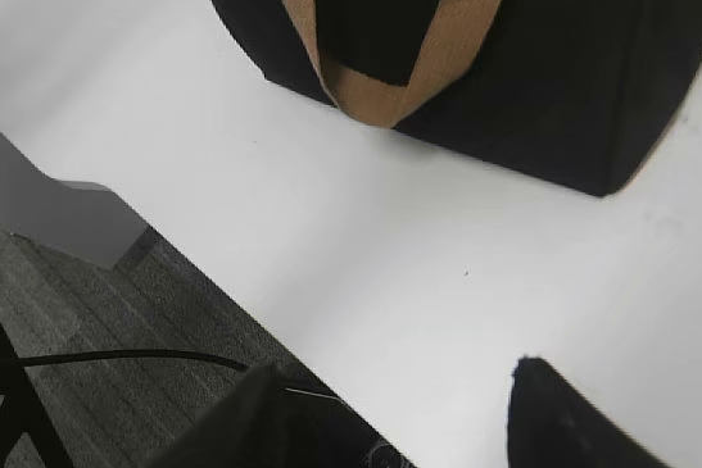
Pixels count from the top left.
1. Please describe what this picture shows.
A black bag with tan handles sits on a white tabletop, with a grey carpeted floor and a dark cable visible past the table's edge and dark gripper fingers at the bottom.
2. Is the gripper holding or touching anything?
No, the gripper appears to be open and empty.
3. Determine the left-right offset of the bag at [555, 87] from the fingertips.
About 0.073 meters to the right, I think.
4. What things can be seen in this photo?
black bag with tan straps, white table, dark cable, grey carpet, gripper fingers
